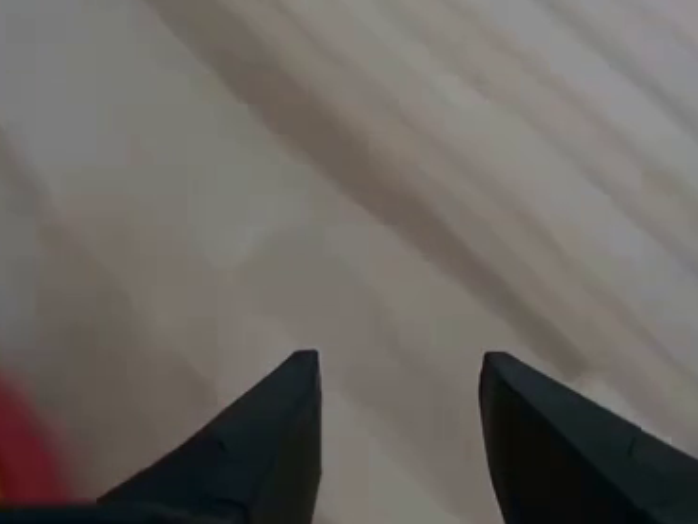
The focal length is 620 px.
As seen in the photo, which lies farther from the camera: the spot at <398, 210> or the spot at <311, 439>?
the spot at <398, 210>
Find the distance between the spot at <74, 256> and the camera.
12.5 in
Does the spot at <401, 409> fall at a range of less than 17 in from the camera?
yes
